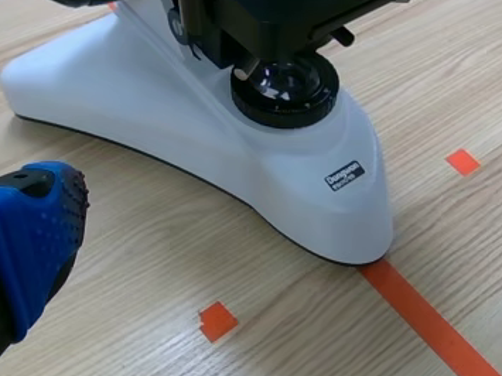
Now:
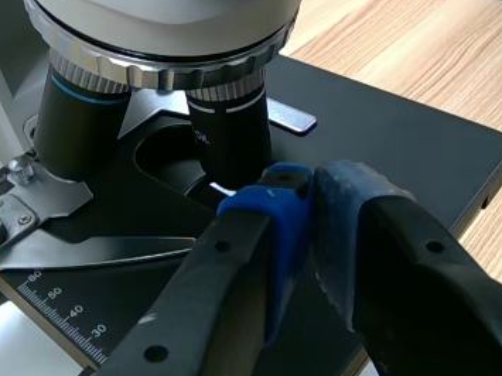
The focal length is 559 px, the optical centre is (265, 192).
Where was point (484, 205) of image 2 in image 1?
out of view
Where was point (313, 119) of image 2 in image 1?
out of view
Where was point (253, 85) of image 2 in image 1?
out of view
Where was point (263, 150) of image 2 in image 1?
out of view
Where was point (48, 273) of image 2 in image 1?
out of view
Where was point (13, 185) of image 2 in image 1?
out of view
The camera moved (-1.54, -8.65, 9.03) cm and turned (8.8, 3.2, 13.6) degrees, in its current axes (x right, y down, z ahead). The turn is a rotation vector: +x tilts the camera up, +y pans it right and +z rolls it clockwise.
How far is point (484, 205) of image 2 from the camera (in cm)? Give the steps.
Same point in image 1: out of view, so can't triangulate
Depth ≈ 17.9 cm
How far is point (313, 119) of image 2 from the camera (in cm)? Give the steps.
Same point in image 1: out of view, so can't triangulate
Depth ≈ 19.7 cm
